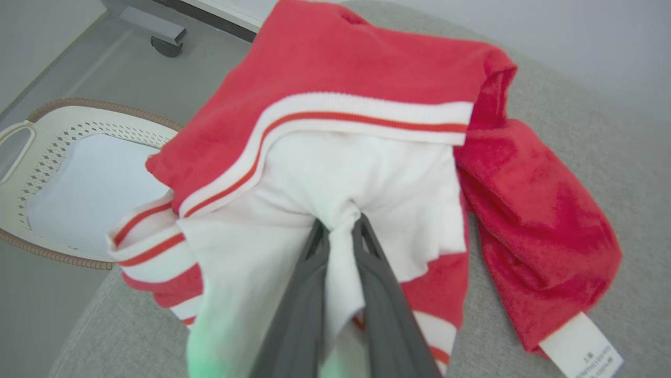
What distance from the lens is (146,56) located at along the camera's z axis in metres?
0.591

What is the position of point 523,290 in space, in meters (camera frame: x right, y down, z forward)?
(0.093, 0.052, 0.124)

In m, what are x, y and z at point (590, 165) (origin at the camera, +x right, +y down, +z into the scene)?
(0.163, -0.011, 0.158)

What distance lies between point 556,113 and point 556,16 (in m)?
0.239

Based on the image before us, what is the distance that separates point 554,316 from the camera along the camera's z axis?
115 mm

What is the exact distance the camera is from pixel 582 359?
11.4 cm

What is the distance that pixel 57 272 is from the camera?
38.4 cm

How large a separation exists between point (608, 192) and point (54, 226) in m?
0.660

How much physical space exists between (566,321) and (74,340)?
0.257 m

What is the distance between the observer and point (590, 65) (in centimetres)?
32.9

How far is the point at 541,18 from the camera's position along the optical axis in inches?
12.38

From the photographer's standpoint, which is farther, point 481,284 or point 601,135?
point 601,135

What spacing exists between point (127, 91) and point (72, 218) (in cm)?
30.5

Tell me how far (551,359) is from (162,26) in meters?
0.779

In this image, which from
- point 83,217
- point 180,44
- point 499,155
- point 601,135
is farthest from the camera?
point 180,44

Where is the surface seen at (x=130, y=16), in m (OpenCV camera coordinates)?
(-0.458, -0.375, 0.558)

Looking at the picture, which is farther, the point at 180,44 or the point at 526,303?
the point at 180,44

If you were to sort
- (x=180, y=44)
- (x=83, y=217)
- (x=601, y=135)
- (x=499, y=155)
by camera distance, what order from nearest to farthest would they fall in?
(x=499, y=155) → (x=601, y=135) → (x=83, y=217) → (x=180, y=44)

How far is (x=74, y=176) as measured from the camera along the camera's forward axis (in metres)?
0.428

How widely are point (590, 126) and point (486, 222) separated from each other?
124 millimetres

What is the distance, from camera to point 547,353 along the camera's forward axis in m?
0.118

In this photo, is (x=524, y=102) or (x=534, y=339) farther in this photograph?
(x=524, y=102)

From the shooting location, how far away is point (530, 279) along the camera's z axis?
12.0 cm
